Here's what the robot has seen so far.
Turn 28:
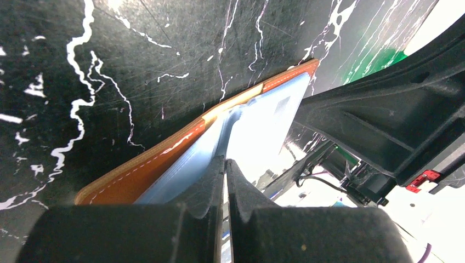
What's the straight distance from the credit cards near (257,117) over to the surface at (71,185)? Roughly 9.5 cm
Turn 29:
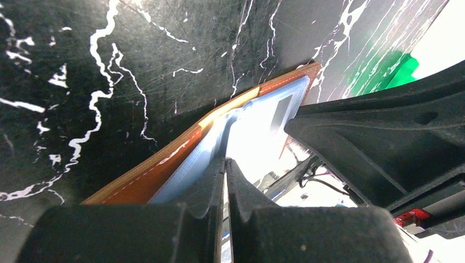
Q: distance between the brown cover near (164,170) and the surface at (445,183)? Roughly 13.3 cm
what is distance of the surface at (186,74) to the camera Roughly 8.8 cm
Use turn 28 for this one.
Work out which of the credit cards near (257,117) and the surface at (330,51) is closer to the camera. The credit cards near (257,117)
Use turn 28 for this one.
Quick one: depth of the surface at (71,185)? Roughly 8.7 cm
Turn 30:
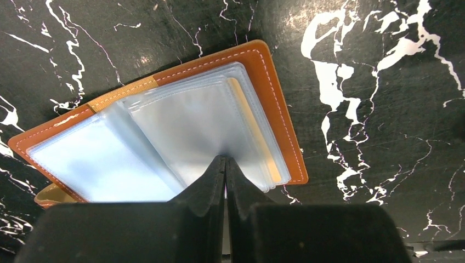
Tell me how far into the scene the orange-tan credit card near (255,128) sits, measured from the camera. Roughly 13.4 cm
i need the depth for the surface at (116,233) Roughly 3.1 cm
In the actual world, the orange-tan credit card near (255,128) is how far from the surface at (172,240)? Roughly 10.5 cm
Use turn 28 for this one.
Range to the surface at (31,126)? Roughly 6.3 cm
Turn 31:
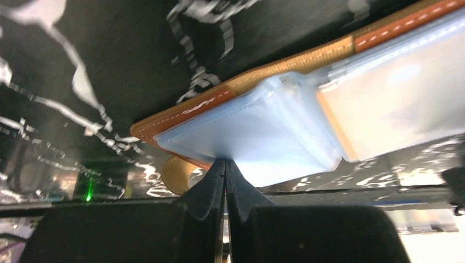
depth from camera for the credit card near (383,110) Roughly 10.2 cm
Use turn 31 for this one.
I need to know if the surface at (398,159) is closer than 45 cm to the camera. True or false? True
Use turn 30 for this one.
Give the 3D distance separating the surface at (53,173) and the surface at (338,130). Roughly 18.8 cm
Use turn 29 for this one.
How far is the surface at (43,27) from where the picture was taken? Roughly 5.1 cm
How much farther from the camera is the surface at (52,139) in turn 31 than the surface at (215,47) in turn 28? 3.4 cm
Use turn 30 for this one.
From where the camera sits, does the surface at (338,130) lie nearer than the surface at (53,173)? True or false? True
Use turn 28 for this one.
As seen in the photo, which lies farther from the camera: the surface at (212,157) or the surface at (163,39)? The surface at (212,157)
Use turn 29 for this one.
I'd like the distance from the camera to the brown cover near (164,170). Roughly 10.3 cm
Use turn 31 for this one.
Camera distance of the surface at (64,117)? Roughly 10.8 cm
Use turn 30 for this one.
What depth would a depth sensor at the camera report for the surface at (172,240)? Roughly 3.4 cm
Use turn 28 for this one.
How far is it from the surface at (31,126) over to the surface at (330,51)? Roughly 17.7 cm
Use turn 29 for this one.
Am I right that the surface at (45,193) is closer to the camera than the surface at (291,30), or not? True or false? True
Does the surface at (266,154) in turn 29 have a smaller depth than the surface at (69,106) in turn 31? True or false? False
